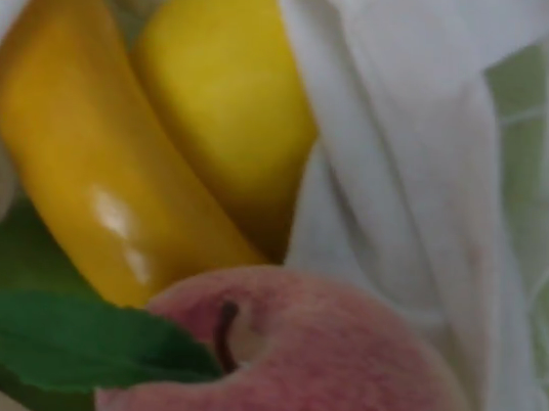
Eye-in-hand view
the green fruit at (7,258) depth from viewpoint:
22.4 cm
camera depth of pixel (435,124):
20.3 cm
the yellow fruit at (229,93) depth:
23.1 cm
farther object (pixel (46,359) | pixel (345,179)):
pixel (345,179)
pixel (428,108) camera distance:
20.3 cm
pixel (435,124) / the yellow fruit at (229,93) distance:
5.5 cm
